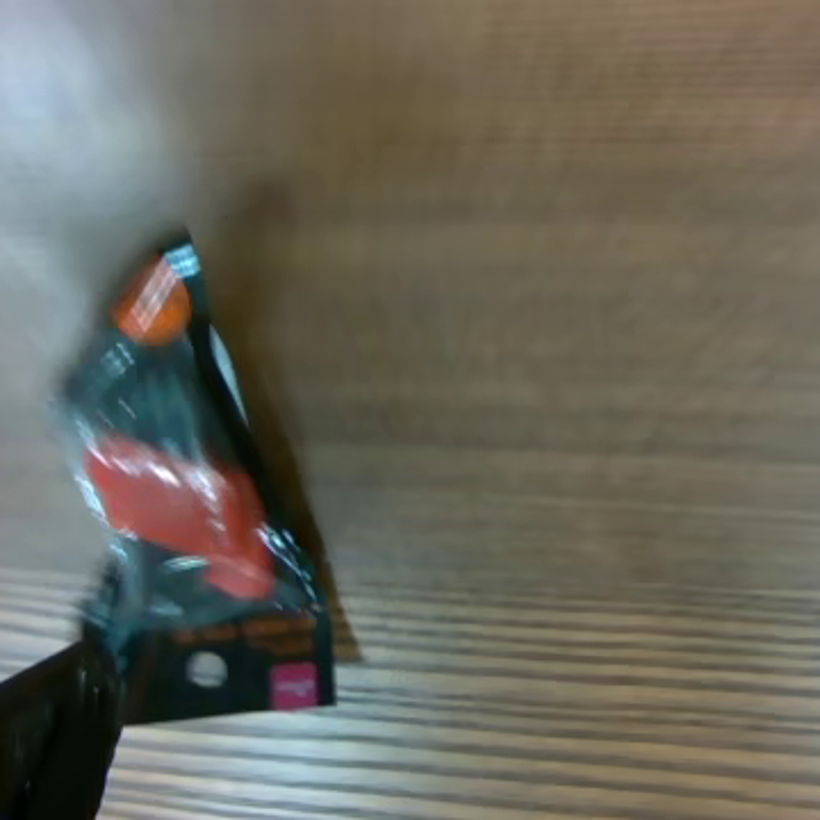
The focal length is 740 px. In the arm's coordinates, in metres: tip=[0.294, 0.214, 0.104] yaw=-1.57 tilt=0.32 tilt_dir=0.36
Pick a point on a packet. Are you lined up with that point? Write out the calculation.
Packet: at (206, 618)
Going straight down, the gripper lands at: (526, 478)
Offset right in the picture: about -0.094 m
Offset up in the picture: about -0.044 m
Picture right, in the arm's axes = (cos(yaw), sin(yaw)) = (cos(-1.57), sin(-1.57)) = (0.001, -1.000)
Picture up, in the arm's axes = (-sin(yaw), cos(yaw)) = (1.000, 0.001)
Move = offset right * picture right + offset up * picture up = -0.094 * (0.001, -1.000) + (-0.044) * (1.000, 0.001) = (-0.044, 0.094) m
Goal = tip + move = (0.294, 0.214) + (-0.044, 0.094) = (0.250, 0.308) m
Distance to move = sqrt((-0.044)^2 + 0.094^2) = 0.104 m
Lined up (within 0.02 m)? 0.104 >= 0.02, so no
